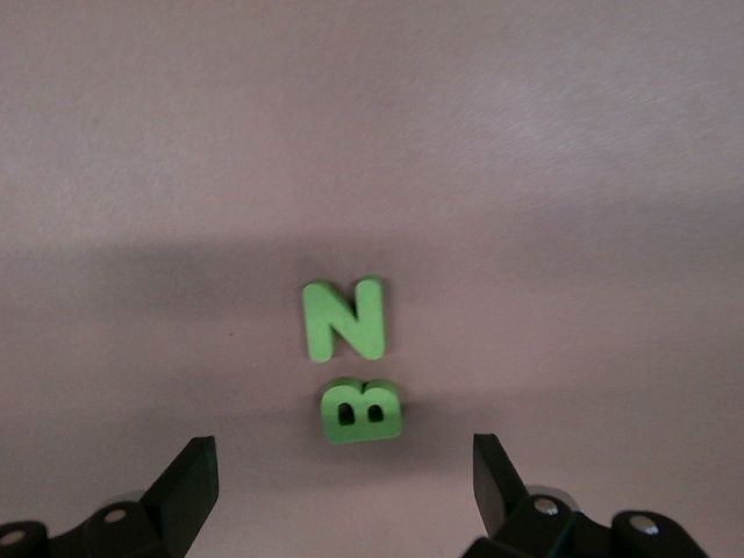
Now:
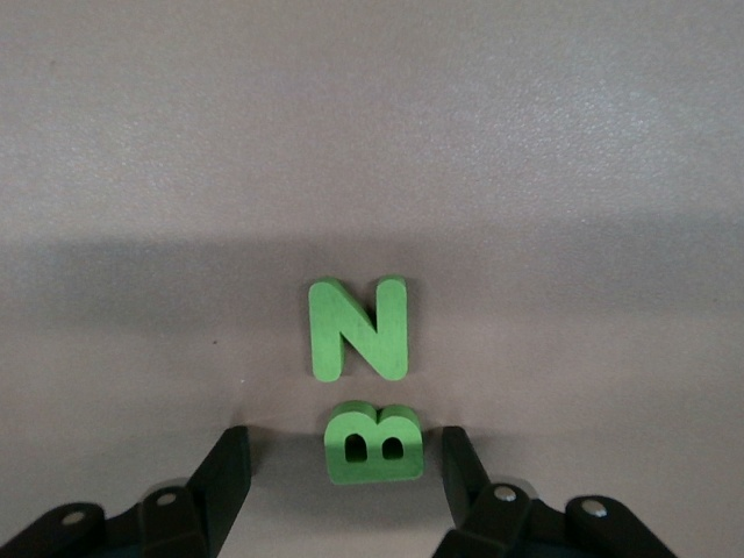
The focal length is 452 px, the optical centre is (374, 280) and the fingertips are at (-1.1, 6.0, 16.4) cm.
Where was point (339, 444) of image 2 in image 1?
[333, 411]
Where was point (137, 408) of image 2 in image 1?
[172, 389]
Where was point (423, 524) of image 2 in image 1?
[404, 472]
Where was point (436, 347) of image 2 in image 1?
[408, 331]
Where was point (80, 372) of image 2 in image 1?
[126, 361]
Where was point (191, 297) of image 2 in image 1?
[211, 298]
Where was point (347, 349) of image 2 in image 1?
[335, 336]
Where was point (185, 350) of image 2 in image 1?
[208, 341]
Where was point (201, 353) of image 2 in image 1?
[221, 344]
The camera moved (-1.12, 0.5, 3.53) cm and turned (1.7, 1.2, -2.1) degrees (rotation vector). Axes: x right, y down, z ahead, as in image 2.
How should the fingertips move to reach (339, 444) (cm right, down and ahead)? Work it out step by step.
Same point in image 1: (333, 411)
Lens distortion: small
Corrected for the turn = (333, 411) rotated by (-1.7, -1.2, 2.1) degrees = (318, 424)
Parallax in x = 318 − 339 = -21 px
Pixels from centre = 318 − 374 = -56 px
Depth = (focal length × move right − pixels from centre × move ahead) / parallax = (452 × (-1.12) − (-56) × 3.53) / (-21) = (-506.24 − (-197.68)) / (-21) = -308.56 / (-21) = 14.7 cm
Right of the camera = (x − centre x) × depth / focal length = (339 − 374) × 14.7 / 452 = -1.1 cm
Down from the camera = (y − centre y) × depth / focal length = (444 − 280) × 14.7 / 452 = 5.3 cm
From the fingertips = (right, down, depth) − fingertips = (-1.1, 5.3, 14.7) − (-1.1, 6.0, 16.4) = (0.0, -0.7, -1.7) cm
Between the fingers? yes
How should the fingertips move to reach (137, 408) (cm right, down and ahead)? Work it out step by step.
Same point in image 1: (172, 389)
Lens distortion: small
Corrected for the turn = (172, 389) rotated by (-1.7, -1.2, 2.1) degrees = (155, 397)
Parallax in x = 155 − 137 = 18 px
Pixels from centre = 155 − 374 = -219 px
Depth = (focal length × move right − pixels from centre × move ahead) / parallax = (452 × (-1.12) − (-219) × 3.53) / 18 = (-506.24 − (-773.07)) / 18 = 266.83 / 18 = 14.8 cm
Right of the camera = (x − centre x) × depth / focal length = (137 − 374) × 14.8 / 452 = -7.8 cm
Down from the camera = (y − centre y) × depth / focal length = (408 − 280) × 14.8 / 452 = 4.2 cm
From the fingertips = (right, down, depth) − fingertips = (-7.8, 4.2, 14.8) − (-1.1, 6.0, 16.4) = (-6.7, -1.8, -1.6) cm
Between the fingers? no
